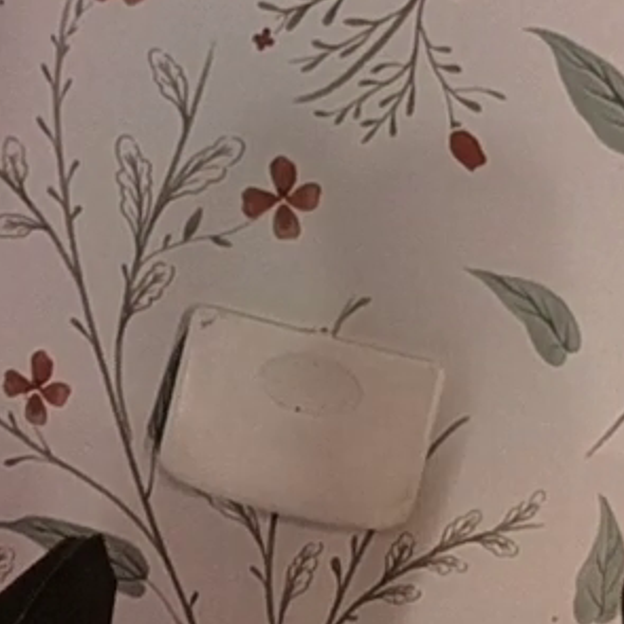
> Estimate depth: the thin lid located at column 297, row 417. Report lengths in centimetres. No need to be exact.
Roughly 13 cm.
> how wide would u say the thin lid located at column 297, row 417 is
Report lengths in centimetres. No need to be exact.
Roughly 5 cm.
